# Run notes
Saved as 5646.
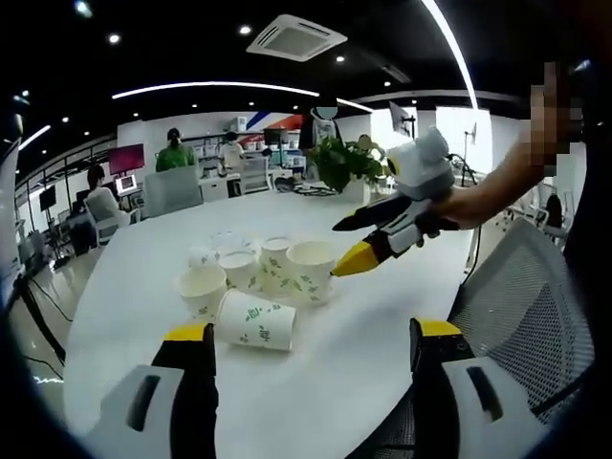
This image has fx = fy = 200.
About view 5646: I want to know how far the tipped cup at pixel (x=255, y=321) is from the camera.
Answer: 0.198 meters
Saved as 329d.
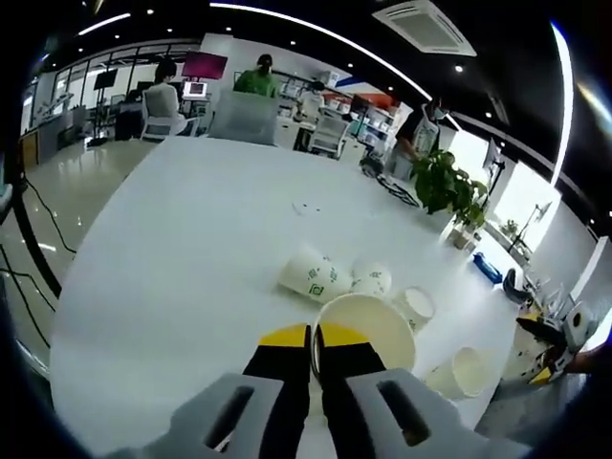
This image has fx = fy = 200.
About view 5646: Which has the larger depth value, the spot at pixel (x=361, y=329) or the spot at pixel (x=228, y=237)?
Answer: the spot at pixel (x=228, y=237)
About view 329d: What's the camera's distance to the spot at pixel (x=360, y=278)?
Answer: 0.263 meters
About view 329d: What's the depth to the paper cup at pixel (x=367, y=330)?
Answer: 0.122 meters
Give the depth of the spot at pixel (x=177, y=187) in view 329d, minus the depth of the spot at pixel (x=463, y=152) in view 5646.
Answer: -3.539 meters
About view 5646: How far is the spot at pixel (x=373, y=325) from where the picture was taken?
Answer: 0.250 meters
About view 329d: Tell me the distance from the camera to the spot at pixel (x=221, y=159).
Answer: 0.610 meters
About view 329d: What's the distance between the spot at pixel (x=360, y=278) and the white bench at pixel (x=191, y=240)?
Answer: 0.271 meters
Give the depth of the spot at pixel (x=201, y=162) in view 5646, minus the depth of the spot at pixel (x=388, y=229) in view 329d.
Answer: 3.870 meters
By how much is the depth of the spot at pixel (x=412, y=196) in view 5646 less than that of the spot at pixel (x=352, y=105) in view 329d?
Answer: 3.181 meters
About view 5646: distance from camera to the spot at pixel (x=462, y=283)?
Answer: 0.299 meters
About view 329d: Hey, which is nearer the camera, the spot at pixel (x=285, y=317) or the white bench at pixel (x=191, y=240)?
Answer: the spot at pixel (x=285, y=317)
